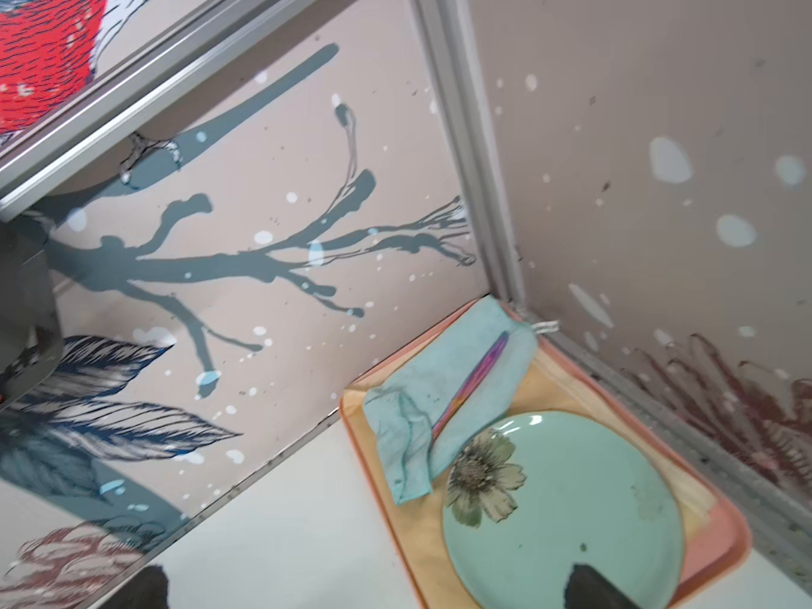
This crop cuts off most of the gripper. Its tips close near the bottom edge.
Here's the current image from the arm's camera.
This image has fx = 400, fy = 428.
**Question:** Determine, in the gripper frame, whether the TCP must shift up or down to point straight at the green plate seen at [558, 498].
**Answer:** down

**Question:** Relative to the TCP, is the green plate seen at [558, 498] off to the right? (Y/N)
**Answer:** Y

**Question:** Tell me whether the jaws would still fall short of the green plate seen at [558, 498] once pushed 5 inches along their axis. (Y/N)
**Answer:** Y

